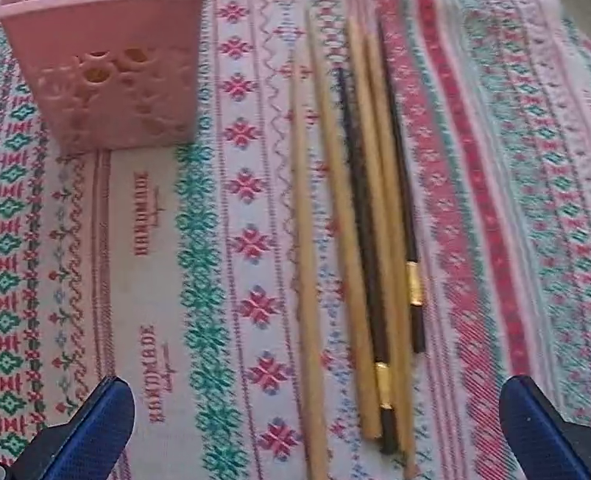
What's the depth of the spot at (68, 264) in this frame in centimeters? A rough figure will do. Answer: 18
How much is the distance from the spot at (502, 42) to the spot at (516, 396) in centimeters? A rough figure will do. Answer: 25
Say the depth of the spot at (502, 42). [centimeters] A rough figure will do. Answer: 26
What is the depth value of the spot at (549, 429) in centimeters? A rough figure will do. Answer: 8
Compare the depth of the spot at (362, 26) and the spot at (159, 386). Which is farther? Answer: spot at (362, 26)
Camera distance of the spot at (31, 311) in centimeters? A rough figure will do. Answer: 17
Range to the spot at (516, 396) in centimeters? A rough figure will do. Answer: 9
Report the point-to-point distance between the spot at (31, 311) and the spot at (68, 264). [centimeters] A rough figure will do. Answer: 3
